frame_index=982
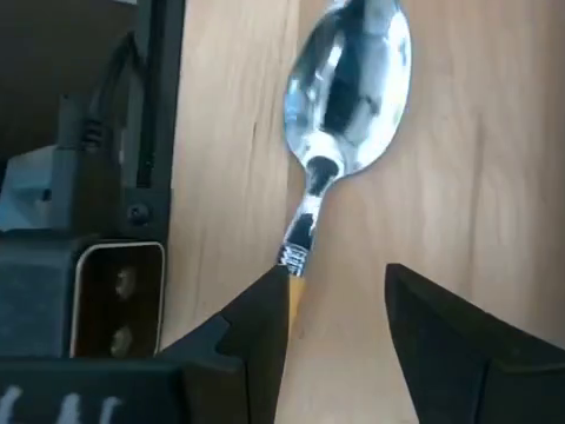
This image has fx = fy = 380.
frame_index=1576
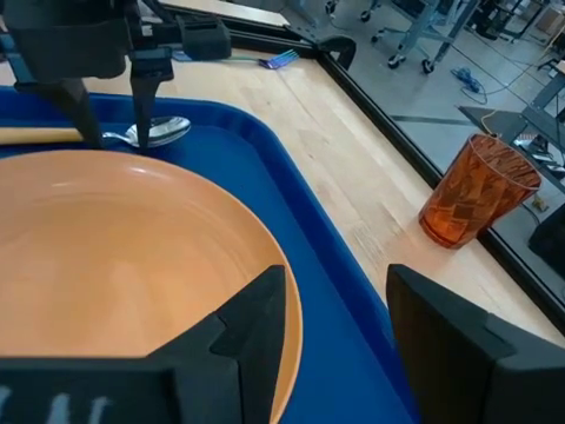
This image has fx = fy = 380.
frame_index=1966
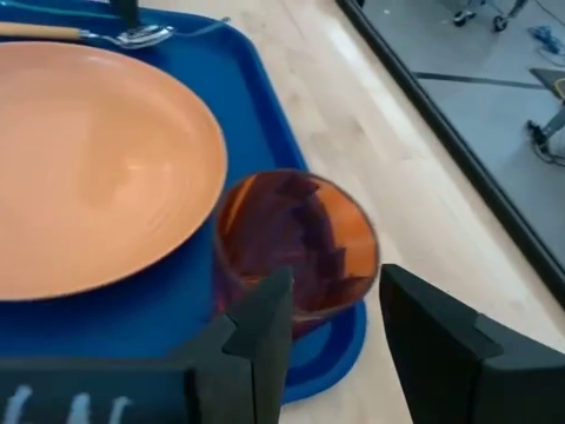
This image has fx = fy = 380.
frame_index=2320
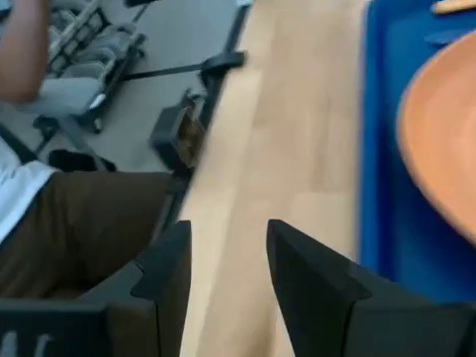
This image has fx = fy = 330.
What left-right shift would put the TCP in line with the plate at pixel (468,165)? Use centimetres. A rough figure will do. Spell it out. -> Sixteen centimetres right
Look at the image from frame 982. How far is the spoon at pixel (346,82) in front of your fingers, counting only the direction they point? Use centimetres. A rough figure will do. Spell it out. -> Four centimetres
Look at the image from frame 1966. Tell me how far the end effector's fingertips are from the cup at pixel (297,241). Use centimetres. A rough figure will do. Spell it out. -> Eleven centimetres
